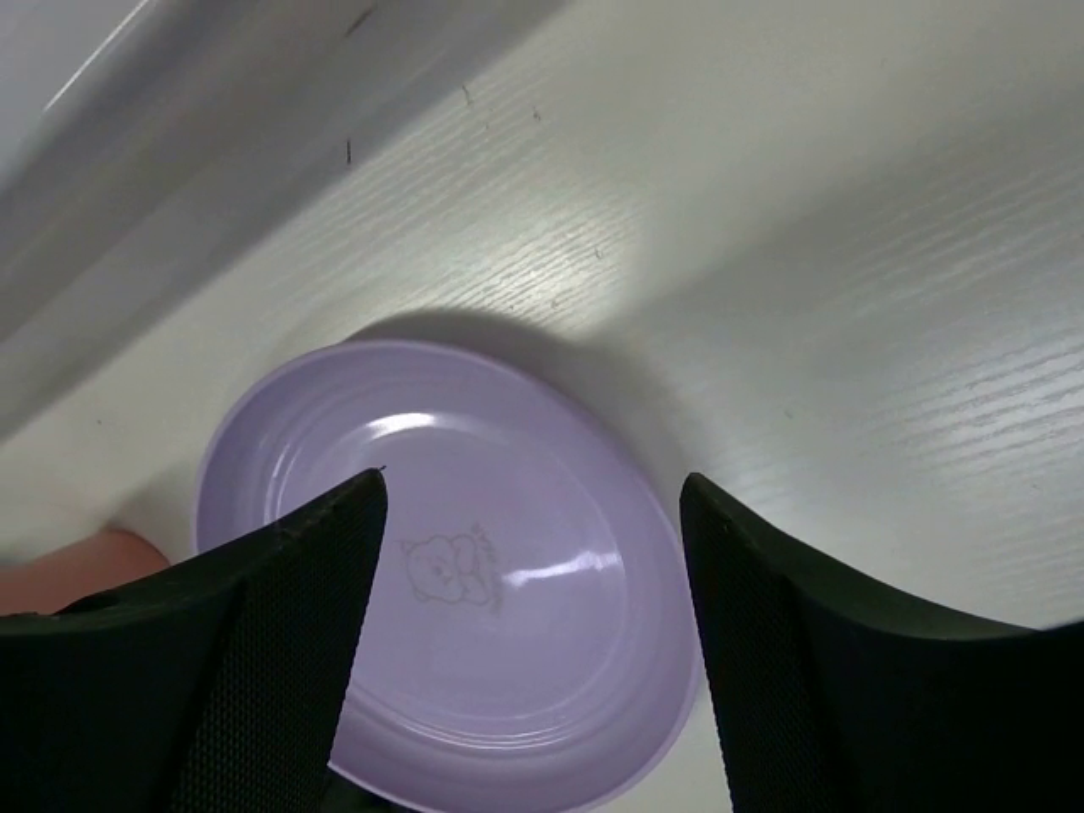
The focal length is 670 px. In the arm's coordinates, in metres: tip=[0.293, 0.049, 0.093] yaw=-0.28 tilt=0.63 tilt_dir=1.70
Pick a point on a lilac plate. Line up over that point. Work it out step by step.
Lilac plate: at (525, 676)
Going straight down, the gripper lands at: (610, 389)
Offset right in the image ≈ -0.032 m
Offset up in the image ≈ -0.125 m
Image right, in the arm's axes = (cos(yaw), sin(yaw)) = (cos(-0.28), sin(-0.28)) = (0.961, -0.276)
Image up, in the arm's axes = (-sin(yaw), cos(yaw)) = (0.276, 0.961)
Move = offset right × image right + offset up × image up = -0.032 × (0.961, -0.276) + (-0.125) × (0.276, 0.961) = (-0.065, -0.111) m
New position = tip + move = (0.293, 0.049) + (-0.065, -0.111) = (0.228, -0.062) m
Distance to move = √((-0.065)² + (-0.111)²) = 0.129 m
Already lined up (within 0.02 m)? 0.129 ≥ 0.02, so no
